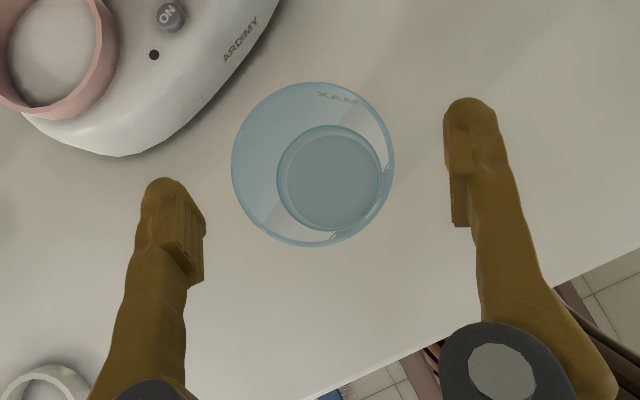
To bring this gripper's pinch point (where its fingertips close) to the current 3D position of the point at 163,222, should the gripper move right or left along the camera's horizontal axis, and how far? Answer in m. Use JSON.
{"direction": "left", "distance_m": 0.050}

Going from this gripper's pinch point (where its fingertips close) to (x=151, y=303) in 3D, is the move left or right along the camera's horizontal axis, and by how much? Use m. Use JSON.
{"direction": "left", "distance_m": 0.041}

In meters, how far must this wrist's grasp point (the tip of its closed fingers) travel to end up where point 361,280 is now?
0.098

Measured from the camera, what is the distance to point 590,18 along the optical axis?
0.192 meters

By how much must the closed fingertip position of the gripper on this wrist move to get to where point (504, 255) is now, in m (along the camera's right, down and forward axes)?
(0.041, 0.024, -0.065)

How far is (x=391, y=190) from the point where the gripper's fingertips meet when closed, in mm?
84

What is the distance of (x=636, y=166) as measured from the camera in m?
0.186

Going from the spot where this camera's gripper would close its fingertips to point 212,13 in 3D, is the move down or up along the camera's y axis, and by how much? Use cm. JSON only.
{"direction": "up", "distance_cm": 8.4}

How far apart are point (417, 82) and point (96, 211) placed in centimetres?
23.1

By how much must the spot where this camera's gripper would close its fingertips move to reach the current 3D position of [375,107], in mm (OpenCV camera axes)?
(37, -45, 73)

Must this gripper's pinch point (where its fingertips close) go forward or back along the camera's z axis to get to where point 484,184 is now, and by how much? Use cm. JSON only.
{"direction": "back", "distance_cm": 4.7}

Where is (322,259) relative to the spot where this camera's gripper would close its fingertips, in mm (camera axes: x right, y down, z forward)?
(4, 50, 75)

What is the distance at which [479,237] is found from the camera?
0.254 feet

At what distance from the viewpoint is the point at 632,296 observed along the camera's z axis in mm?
909

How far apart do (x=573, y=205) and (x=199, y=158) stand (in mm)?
228

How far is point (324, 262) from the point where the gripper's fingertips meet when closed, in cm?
9.1

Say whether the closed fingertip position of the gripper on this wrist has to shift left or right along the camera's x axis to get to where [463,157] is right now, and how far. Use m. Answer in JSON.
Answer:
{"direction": "right", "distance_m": 0.044}

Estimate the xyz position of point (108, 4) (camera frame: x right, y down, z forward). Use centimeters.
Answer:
(-11.4, -10.5, 18.0)

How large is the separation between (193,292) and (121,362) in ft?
0.506

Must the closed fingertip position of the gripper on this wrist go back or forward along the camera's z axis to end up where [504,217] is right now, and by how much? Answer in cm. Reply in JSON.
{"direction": "back", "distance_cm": 5.7}
